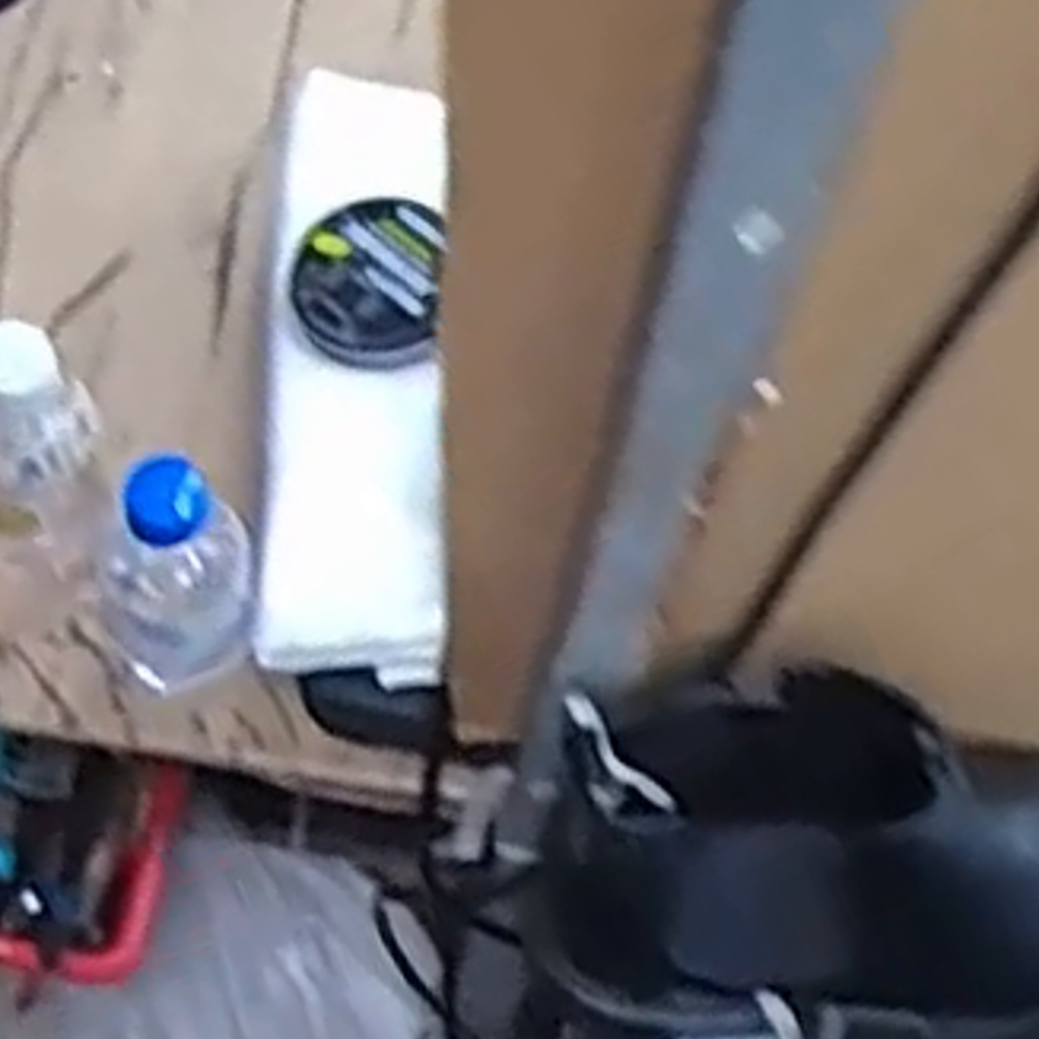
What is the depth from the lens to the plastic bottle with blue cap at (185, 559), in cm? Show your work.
Edge pixels: (175, 452), (175, 693)
Real span across the view ≈ 9.3 cm
Apparent span = 693 - 452 = 241 px
Focal length ≈ 2020 px
Distance from the camera = focal length · real span / apparent span = 2020 · 9.3 / 241 = 78.0 cm
